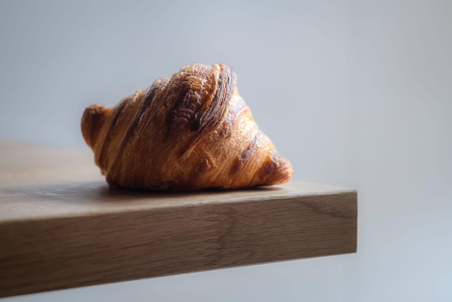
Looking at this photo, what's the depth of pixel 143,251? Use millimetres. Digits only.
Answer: 272
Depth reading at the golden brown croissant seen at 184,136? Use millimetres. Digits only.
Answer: 313
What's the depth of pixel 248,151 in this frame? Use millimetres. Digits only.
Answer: 331
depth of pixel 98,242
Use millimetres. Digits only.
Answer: 264
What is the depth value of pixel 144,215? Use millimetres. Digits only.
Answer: 273
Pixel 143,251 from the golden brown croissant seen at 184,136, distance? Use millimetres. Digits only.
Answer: 75
